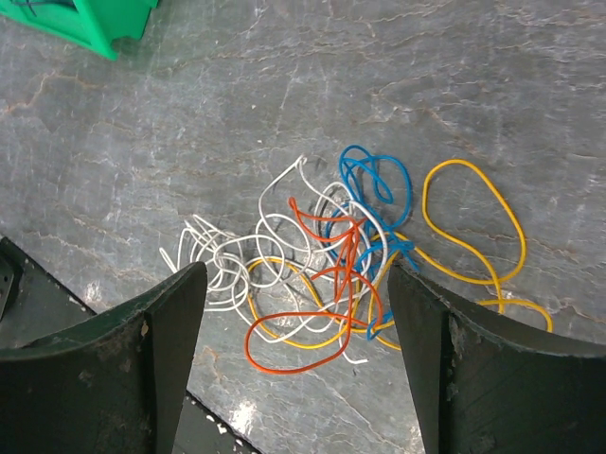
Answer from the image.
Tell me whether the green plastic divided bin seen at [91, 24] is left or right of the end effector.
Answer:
left
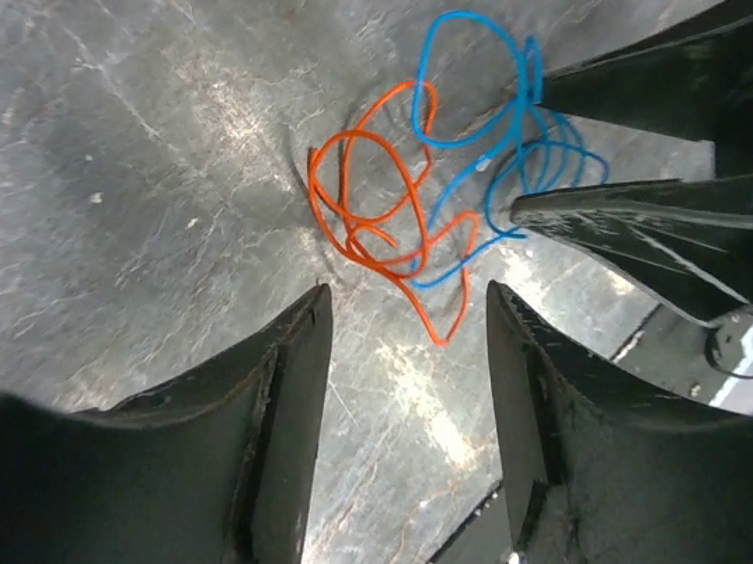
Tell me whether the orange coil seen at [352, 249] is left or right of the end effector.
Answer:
left
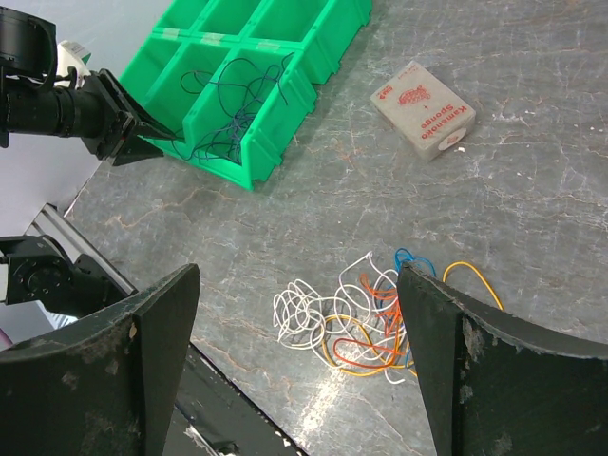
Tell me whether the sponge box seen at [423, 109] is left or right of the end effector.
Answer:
right
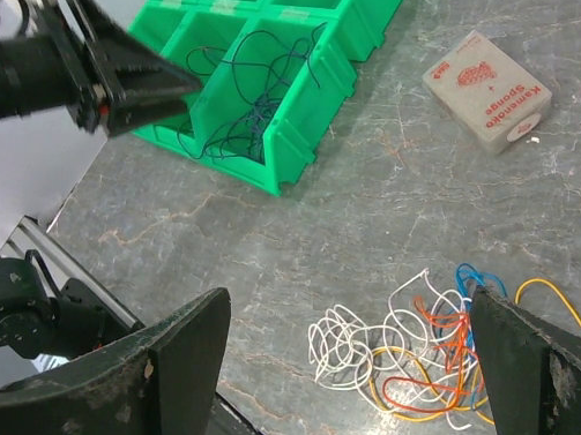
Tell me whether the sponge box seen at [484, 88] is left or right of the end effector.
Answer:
right
